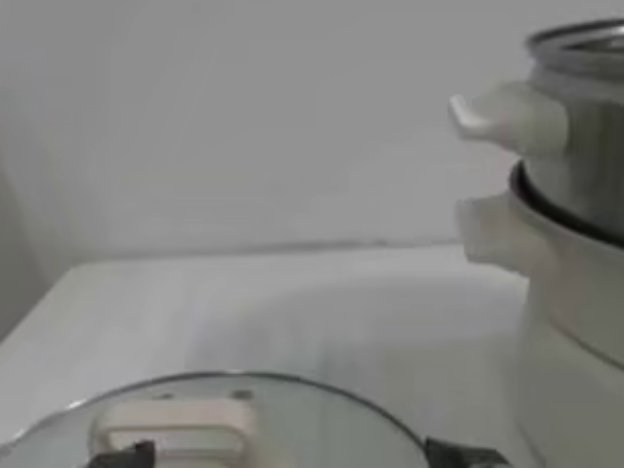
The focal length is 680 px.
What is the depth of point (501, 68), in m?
0.618
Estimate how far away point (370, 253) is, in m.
0.681
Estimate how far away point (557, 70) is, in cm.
29.0
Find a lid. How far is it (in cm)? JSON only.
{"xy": [253, 464], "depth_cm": 33.5}
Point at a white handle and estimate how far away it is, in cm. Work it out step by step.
Pixel: (512, 118)
Edge pixels: (454, 120), (567, 120)
Apparent size = 567 - 454 = 113 px
Real size: about 4.7 cm
Depth = focal length * real size / apparent size = 680 * 4.7 / 113 = 28.3 cm
